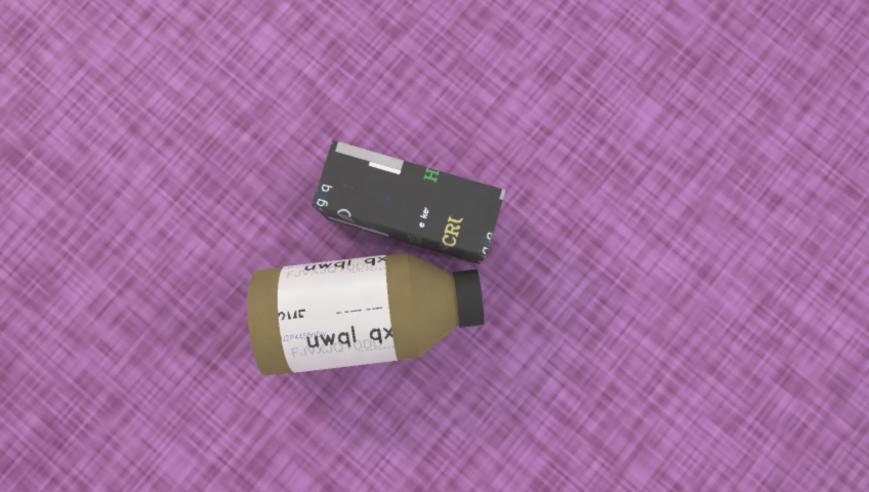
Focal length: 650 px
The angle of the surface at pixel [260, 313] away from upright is 82 deg.
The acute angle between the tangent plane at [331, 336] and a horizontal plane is 24 deg.
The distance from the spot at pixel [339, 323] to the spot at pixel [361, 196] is 6.5 cm.
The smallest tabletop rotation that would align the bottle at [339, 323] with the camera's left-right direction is 7 deg.
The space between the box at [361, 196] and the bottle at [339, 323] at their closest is 0.5 cm.
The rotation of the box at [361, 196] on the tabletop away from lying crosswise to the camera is 16 deg.
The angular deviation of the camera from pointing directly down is 6 deg.
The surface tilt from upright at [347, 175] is 90 deg.
